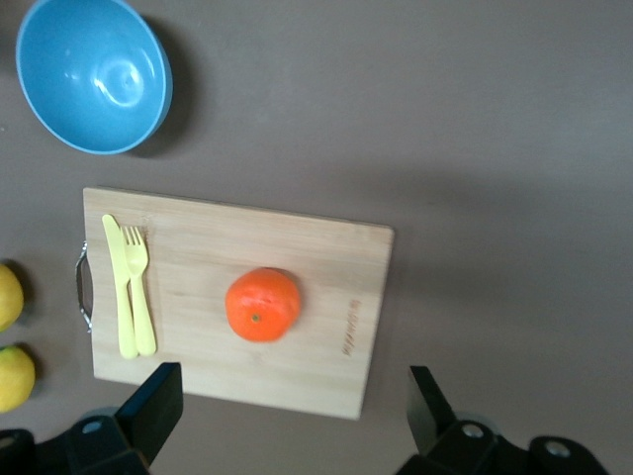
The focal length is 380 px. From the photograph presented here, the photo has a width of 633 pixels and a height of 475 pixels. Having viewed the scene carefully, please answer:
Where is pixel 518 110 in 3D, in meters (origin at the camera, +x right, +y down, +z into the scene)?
(0.192, -0.127, 0.367)

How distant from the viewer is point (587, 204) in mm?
388

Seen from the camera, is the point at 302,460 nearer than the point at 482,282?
No

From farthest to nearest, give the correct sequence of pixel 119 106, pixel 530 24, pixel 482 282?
pixel 482 282 > pixel 119 106 > pixel 530 24

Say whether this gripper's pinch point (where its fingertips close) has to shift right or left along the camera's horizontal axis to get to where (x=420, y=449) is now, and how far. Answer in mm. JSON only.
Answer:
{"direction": "right", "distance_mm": 46}

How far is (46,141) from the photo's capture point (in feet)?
1.33

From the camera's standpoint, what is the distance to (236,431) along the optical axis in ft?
1.61

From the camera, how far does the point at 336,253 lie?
1.331ft

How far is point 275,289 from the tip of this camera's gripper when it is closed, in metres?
0.21

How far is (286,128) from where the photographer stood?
385 mm

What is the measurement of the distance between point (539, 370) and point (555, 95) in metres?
0.30

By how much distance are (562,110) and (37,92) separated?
0.49 meters

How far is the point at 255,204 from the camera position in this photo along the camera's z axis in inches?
16.12

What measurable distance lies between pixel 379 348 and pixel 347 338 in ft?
0.14

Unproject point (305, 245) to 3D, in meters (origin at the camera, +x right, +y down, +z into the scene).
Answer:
(-0.015, 0.004, 0.406)

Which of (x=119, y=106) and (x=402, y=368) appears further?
(x=402, y=368)

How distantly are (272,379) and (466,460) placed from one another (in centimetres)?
38.8

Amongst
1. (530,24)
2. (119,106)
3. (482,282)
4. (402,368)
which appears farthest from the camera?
(402,368)

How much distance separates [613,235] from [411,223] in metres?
0.21

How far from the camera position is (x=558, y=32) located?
34.7 cm

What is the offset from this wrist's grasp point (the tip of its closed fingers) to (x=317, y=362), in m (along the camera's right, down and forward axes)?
(0.008, 0.078, 0.281)

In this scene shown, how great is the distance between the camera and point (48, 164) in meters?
0.41

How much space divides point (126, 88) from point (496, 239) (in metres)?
0.41

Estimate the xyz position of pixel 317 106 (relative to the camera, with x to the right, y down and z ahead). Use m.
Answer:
(-0.002, -0.134, 0.378)

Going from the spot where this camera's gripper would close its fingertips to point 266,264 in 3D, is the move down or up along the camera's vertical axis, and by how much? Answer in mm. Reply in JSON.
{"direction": "up", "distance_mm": 38}

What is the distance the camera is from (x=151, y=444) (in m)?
0.13

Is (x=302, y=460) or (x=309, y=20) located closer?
(x=309, y=20)
